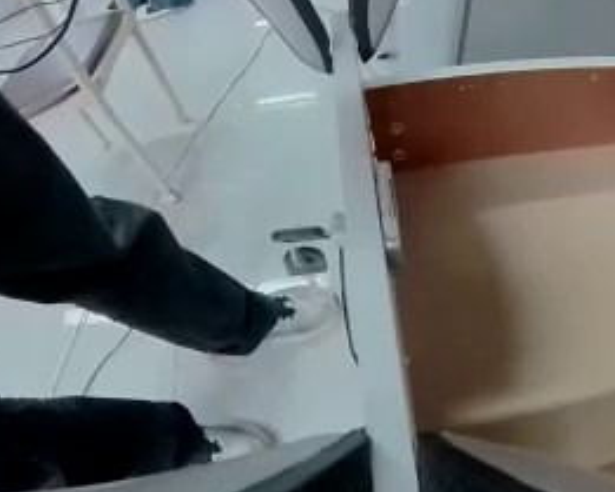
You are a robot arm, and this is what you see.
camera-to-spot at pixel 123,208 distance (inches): 20.0
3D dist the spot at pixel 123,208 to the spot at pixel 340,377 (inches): 19.3
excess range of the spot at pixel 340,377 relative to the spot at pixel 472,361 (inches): 18.7
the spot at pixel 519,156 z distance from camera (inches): 10.6
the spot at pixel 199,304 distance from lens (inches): 22.4
